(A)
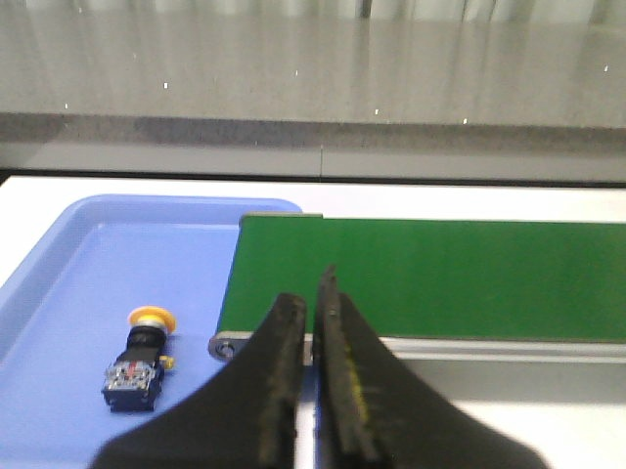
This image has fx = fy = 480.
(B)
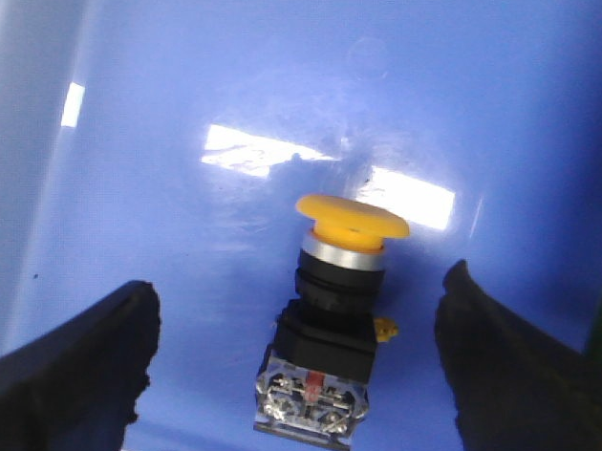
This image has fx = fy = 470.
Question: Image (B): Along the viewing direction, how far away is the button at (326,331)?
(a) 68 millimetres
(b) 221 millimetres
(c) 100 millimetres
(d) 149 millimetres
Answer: (d) 149 millimetres

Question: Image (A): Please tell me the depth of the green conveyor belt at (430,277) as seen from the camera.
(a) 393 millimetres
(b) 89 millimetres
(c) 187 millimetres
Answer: (a) 393 millimetres

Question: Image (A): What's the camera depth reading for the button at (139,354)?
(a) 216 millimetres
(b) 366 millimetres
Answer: (b) 366 millimetres

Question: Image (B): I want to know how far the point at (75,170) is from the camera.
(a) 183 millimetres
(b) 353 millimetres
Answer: (a) 183 millimetres

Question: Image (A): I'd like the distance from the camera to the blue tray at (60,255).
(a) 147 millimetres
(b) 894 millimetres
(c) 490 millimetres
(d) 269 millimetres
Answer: (c) 490 millimetres

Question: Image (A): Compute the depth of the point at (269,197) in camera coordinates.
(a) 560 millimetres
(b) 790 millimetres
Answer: (a) 560 millimetres

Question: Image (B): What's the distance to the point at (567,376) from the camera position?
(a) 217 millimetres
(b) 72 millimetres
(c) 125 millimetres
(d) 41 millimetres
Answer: (b) 72 millimetres

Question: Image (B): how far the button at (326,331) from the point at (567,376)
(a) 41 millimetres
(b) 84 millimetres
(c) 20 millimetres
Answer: (b) 84 millimetres

